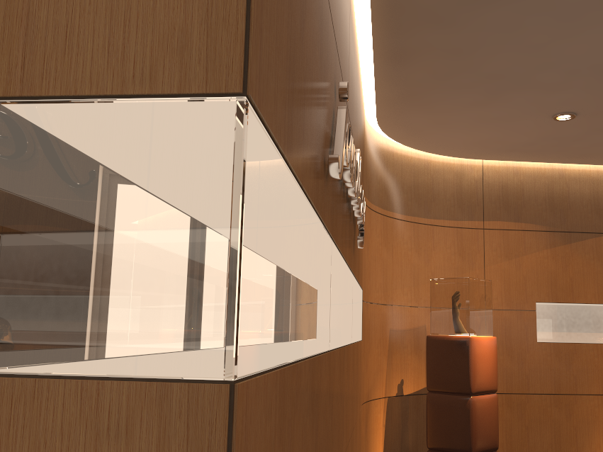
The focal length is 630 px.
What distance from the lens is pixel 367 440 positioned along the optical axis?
17.1ft

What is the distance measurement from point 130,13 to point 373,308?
4.78 meters

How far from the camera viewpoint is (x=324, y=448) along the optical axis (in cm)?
201

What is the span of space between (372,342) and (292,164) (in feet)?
14.2

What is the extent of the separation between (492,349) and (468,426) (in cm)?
72

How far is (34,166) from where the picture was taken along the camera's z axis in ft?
3.08

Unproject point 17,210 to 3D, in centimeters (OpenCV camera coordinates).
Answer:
(-41, -2, 93)

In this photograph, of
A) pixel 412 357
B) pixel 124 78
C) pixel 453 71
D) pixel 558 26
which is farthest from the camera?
pixel 412 357

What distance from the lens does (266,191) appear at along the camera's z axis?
1.06 meters

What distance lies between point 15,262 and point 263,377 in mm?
412

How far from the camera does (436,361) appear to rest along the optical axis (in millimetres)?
5396

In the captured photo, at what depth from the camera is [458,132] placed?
5634 millimetres

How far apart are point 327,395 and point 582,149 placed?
16.0ft

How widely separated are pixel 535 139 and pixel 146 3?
540cm

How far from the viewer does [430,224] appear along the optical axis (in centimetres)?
632

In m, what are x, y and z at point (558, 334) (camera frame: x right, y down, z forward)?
(2.63, 1.11, 6.33)

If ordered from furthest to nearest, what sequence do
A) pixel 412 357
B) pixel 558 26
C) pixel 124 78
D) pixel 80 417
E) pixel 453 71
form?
pixel 412 357 > pixel 453 71 > pixel 558 26 > pixel 124 78 > pixel 80 417

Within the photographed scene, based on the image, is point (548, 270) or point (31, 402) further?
point (548, 270)

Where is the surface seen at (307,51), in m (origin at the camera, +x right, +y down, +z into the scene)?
(0.01, -0.43, 1.55)

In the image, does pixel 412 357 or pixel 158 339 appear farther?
pixel 412 357

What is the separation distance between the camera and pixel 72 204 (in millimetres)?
920

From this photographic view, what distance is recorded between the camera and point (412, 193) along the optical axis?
623 centimetres
